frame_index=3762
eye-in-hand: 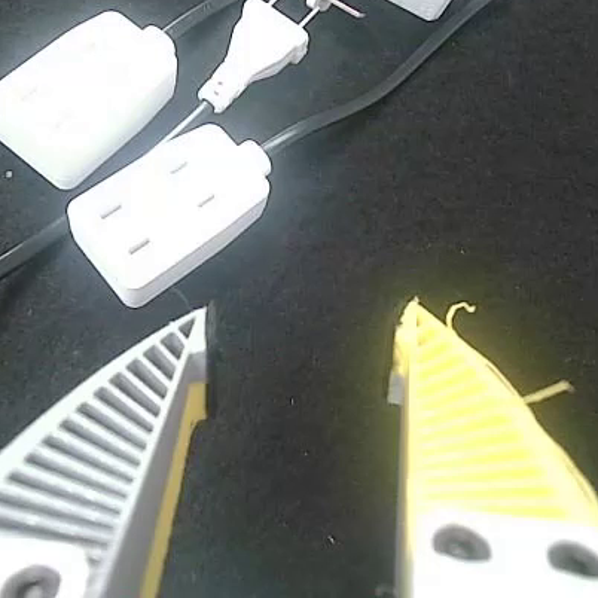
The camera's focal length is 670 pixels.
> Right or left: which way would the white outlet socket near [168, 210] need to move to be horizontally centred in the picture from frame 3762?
right
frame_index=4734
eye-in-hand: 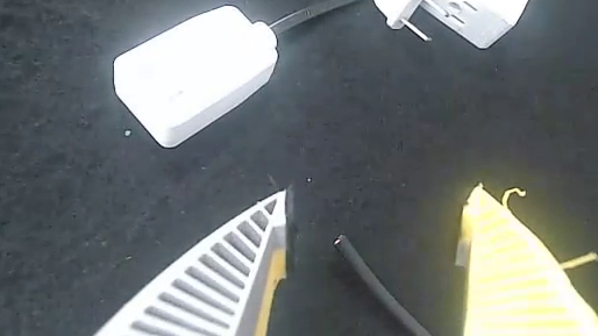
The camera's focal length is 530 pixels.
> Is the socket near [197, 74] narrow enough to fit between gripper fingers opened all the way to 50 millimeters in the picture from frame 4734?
yes
